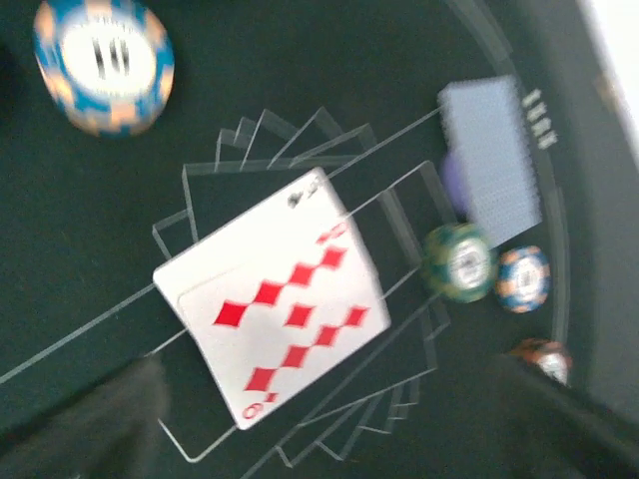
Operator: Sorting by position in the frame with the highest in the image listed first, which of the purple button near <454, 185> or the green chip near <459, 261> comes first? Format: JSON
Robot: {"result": "the purple button"}
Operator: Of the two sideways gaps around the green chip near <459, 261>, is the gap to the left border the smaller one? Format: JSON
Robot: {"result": "no"}
